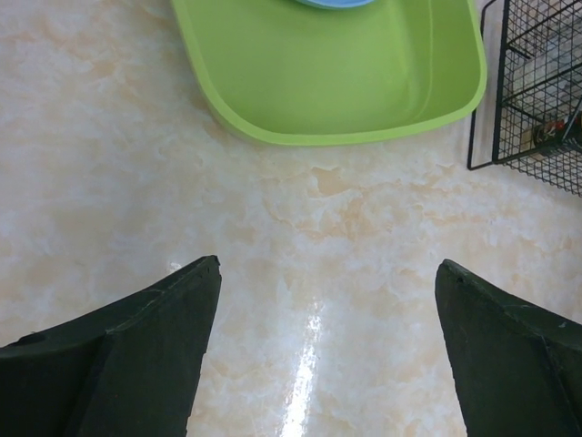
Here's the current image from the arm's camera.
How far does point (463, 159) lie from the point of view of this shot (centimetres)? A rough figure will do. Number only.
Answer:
44
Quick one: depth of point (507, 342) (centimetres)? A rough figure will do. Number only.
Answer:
9
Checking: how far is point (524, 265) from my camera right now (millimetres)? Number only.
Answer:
453
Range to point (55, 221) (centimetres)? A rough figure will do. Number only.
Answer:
30
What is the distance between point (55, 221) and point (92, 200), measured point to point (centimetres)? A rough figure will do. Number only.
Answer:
3
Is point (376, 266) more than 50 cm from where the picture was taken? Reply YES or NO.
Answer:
NO
